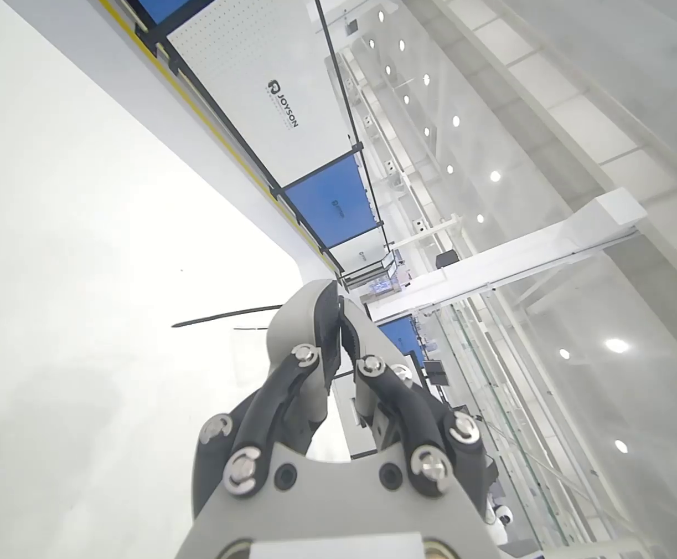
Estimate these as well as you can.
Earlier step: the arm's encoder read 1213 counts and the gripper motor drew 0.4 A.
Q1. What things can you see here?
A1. I can see a grey and black gripper, a thin dark strip on a white surface, blue and white panels, and ceiling lights.

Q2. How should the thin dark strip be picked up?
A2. Close the fingertips gently around the middle of the strip and lift it slowly so it doesn't slip.

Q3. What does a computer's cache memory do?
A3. It keeps frequently used data close to the processor so it can be reached faster.

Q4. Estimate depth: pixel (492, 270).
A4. approximately 3.23 meters

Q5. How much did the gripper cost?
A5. I can't tell the gripper's price from a photo.

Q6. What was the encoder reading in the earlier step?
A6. 1213 counts

